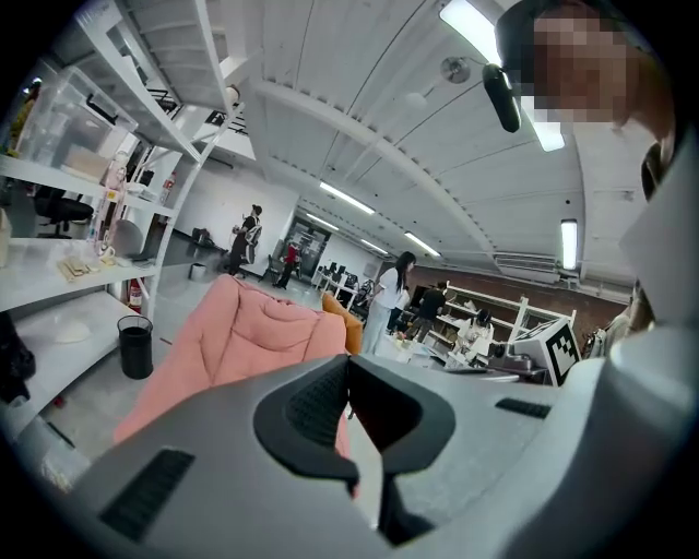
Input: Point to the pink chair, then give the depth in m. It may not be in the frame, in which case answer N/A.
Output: x=241, y=340, 0.61 meters
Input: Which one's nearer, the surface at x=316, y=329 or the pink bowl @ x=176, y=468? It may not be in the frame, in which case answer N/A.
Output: N/A
